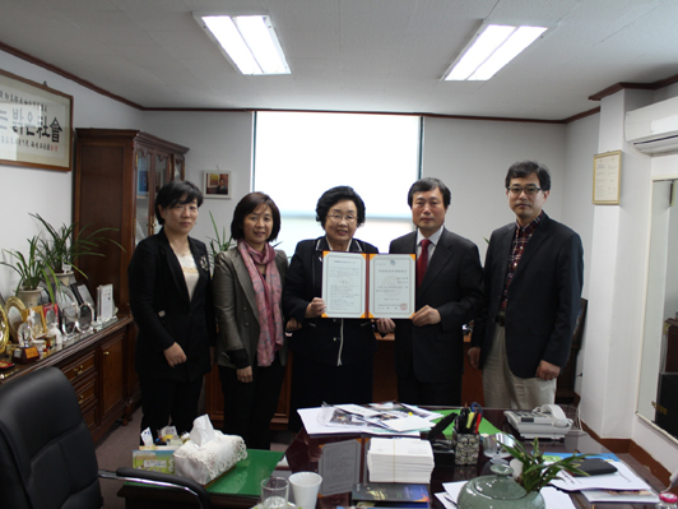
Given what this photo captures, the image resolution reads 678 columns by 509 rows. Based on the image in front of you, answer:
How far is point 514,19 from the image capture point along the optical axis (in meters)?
2.54

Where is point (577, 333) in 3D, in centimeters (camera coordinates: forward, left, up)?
(454, -222, -73)

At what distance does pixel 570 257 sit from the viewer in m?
2.42

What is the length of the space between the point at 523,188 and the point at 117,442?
10.8 feet

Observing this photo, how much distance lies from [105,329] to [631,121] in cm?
409

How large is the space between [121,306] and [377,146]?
3082 millimetres

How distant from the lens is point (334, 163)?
554 centimetres

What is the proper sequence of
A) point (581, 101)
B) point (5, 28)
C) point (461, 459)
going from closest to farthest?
point (461, 459) → point (5, 28) → point (581, 101)

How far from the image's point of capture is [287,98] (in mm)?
4726

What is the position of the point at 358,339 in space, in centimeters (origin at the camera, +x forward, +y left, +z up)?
(249, -10, -43)

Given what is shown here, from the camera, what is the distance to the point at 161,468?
70.0 inches

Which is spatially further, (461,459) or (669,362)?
(669,362)

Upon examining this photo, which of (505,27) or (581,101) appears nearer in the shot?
(505,27)

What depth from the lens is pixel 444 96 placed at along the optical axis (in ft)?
14.3

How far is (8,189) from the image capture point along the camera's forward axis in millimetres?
3369

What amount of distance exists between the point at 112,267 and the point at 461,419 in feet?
10.9

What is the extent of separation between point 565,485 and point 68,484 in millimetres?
1555

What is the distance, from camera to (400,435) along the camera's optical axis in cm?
181

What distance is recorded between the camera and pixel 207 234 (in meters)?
5.41

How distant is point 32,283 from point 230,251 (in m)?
1.57

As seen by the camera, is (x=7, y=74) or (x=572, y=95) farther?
(x=572, y=95)

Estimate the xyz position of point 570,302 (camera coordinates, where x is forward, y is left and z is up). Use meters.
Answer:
(2.39, -1.13, -0.24)

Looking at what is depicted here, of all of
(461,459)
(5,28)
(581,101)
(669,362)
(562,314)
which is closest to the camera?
(461,459)
